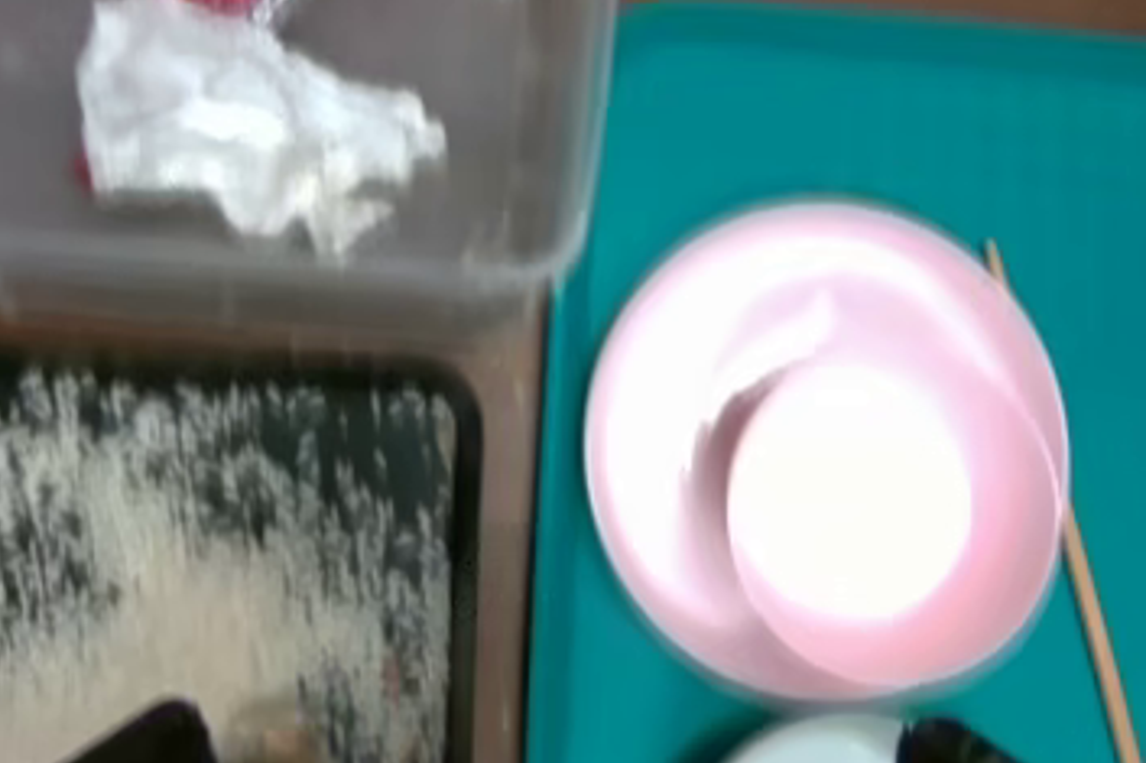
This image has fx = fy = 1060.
Someone sees this photo directly on a screen. Which half, right or left, should they look at to find the white tissue?
Options: right | left
left
Gust hitting the white tissue on its outward-facing side: would it move right or left in the photo?
Options: right | left
right
